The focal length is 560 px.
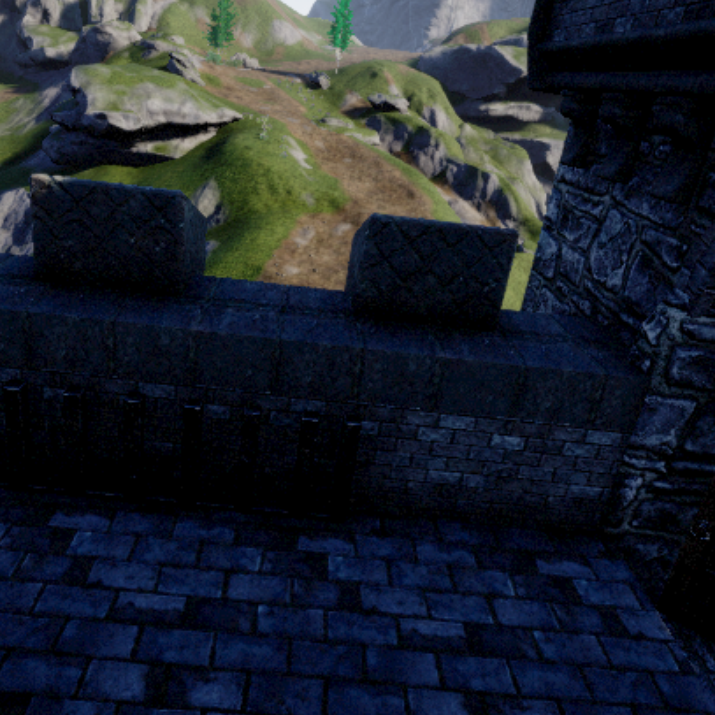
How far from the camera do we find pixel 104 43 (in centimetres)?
5703

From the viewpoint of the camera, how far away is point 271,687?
3.98 meters

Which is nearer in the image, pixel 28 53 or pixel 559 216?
pixel 559 216

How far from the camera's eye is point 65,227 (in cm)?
471

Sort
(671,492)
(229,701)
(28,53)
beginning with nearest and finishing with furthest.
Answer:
1. (229,701)
2. (671,492)
3. (28,53)

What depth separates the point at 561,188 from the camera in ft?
23.6

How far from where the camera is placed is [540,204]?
63054 millimetres

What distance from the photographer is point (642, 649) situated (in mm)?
4806

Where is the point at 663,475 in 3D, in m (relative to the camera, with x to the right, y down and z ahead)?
(2.73, 1.00, 5.53)

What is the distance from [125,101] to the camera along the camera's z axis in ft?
131

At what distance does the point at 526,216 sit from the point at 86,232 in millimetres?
49037

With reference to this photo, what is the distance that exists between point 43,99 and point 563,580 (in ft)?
239

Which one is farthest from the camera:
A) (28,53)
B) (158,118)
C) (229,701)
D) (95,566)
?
(28,53)

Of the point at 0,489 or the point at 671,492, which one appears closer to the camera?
the point at 0,489

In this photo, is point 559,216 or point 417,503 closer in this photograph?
point 417,503

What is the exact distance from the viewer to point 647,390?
16.9 feet

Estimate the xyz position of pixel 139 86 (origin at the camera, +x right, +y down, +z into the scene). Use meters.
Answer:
(-17.40, -21.65, 41.08)

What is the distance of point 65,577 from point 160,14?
8073 cm

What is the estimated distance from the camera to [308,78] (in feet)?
211

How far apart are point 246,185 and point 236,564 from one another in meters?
36.6

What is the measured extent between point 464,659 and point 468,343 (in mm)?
2392

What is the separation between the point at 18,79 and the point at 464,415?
80555 millimetres

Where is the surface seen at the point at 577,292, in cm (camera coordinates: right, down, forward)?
(250, -80, 667)
